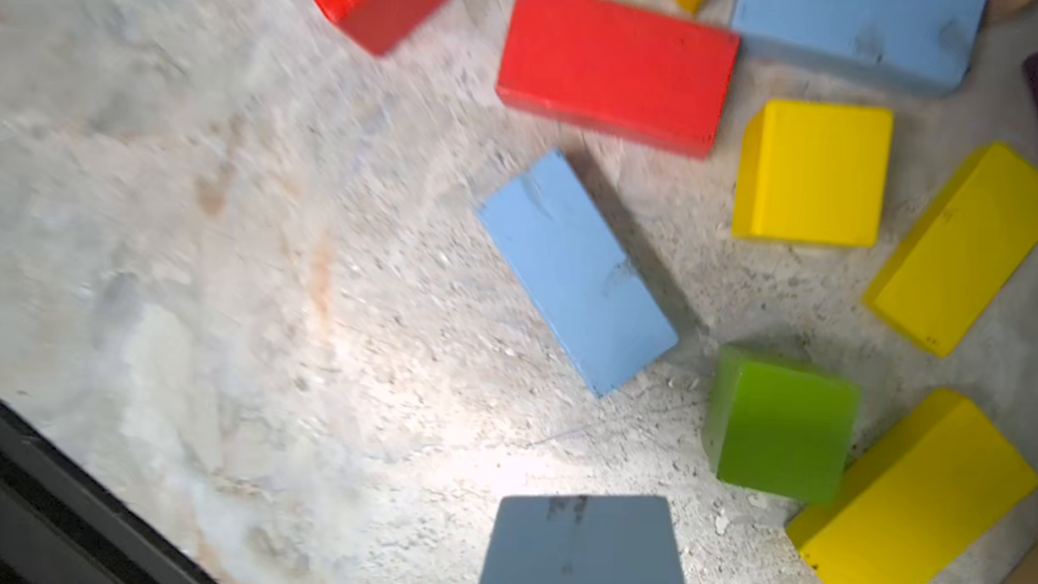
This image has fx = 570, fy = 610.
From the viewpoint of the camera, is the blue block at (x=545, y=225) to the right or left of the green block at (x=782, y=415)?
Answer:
Left
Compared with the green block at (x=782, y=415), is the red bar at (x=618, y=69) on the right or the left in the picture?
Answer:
Left
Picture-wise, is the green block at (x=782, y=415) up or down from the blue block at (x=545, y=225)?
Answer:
Down
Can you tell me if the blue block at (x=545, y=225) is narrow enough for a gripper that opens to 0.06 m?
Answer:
Yes
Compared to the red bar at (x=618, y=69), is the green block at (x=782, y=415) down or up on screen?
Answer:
Down
